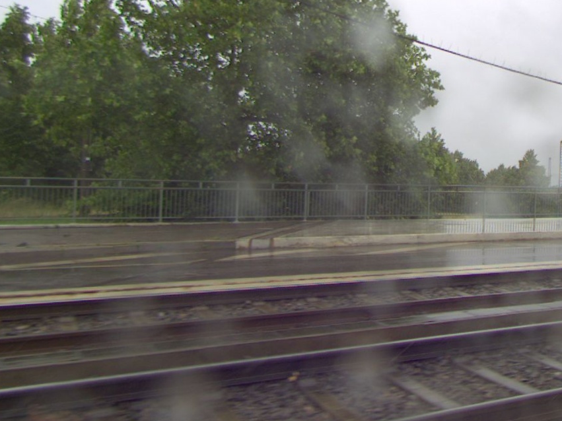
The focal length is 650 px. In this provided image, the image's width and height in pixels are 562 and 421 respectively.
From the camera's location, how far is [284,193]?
22868mm

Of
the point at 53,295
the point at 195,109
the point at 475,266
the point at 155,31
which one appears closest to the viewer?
the point at 53,295

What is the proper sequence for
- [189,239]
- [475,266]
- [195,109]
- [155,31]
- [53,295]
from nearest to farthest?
[53,295]
[475,266]
[189,239]
[155,31]
[195,109]

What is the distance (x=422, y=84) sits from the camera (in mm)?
25869

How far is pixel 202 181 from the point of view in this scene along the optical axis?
21413 mm

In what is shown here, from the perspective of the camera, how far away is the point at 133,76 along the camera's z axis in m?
17.6

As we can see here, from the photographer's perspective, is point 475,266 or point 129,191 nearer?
point 475,266

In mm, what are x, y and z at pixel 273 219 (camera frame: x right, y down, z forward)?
(-156, 253, 19679)

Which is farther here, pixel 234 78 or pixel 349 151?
pixel 349 151

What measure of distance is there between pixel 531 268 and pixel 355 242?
26.6ft

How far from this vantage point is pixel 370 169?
76.6 ft

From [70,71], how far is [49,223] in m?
3.95

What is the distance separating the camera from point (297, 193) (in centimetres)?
2264

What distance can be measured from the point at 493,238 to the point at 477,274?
1040 centimetres

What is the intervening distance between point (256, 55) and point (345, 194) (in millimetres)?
8211

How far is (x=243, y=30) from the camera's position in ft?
56.9

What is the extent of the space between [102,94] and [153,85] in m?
1.77

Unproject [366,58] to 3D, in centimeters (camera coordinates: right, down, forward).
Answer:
(255, -434, 1898)

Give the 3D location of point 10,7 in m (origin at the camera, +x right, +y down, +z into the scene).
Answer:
(-11.89, -8.81, 31.40)

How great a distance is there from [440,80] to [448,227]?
380 inches

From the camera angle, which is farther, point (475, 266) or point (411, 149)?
point (411, 149)

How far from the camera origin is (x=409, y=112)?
24099 mm

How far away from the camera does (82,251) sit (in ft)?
48.3
